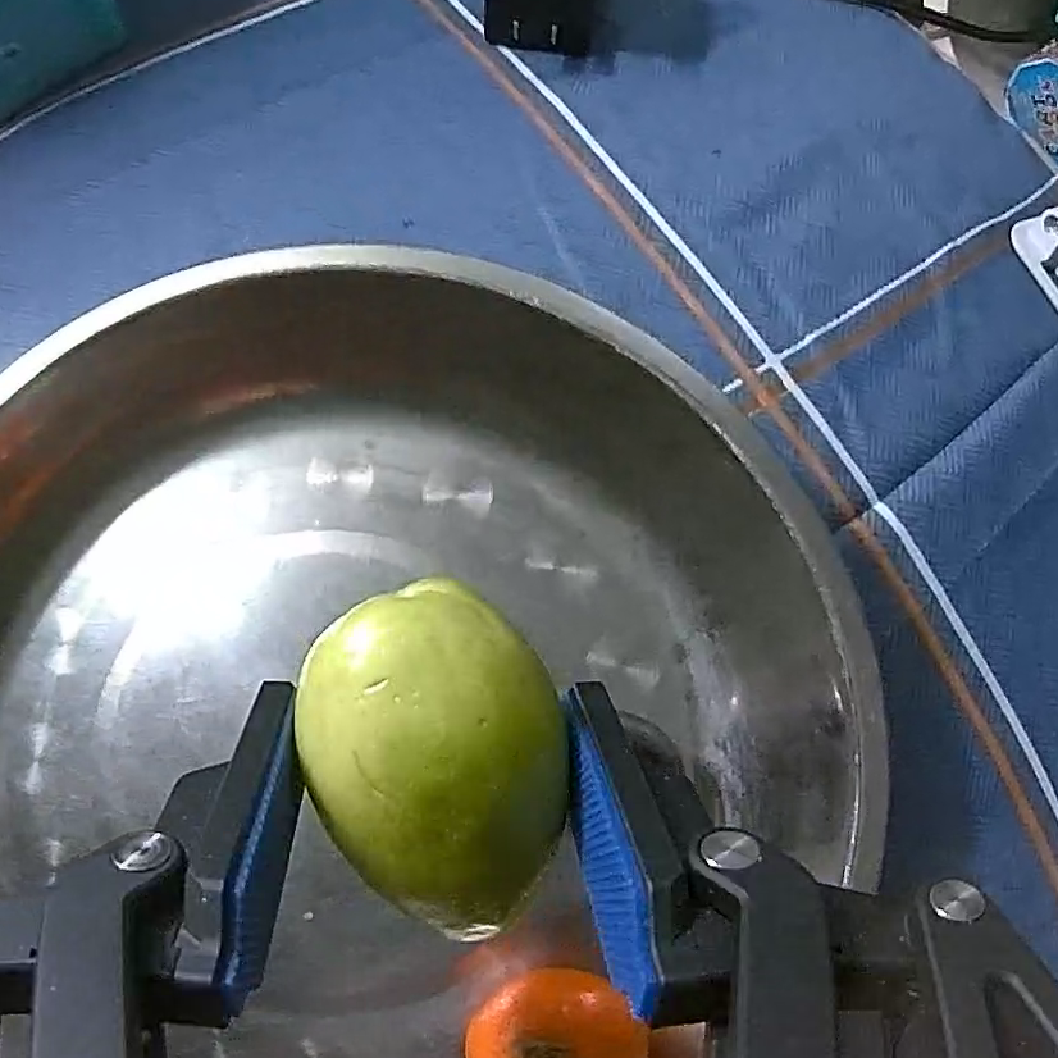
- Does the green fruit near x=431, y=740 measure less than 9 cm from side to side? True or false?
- True.
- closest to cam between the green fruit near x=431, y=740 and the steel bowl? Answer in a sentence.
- Of the steel bowl and the green fruit near x=431, y=740, the one nearer the lens is the green fruit.
